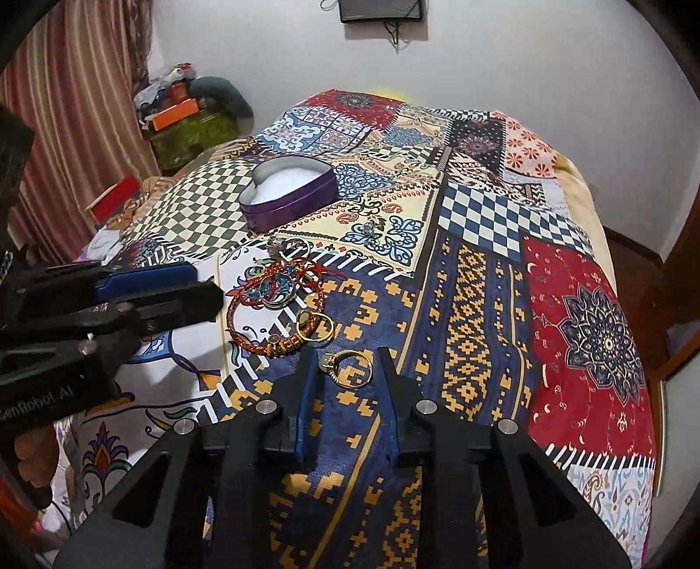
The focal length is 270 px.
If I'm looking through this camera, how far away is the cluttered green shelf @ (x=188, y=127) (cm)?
116.9 centimeters
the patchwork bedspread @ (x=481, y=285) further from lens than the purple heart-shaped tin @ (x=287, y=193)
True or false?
false
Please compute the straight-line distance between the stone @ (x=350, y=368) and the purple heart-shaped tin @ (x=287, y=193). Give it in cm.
19.4 centimeters
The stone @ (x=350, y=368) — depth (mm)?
121 millimeters
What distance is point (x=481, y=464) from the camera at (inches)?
2.4 inches
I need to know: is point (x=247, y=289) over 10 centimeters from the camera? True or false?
true
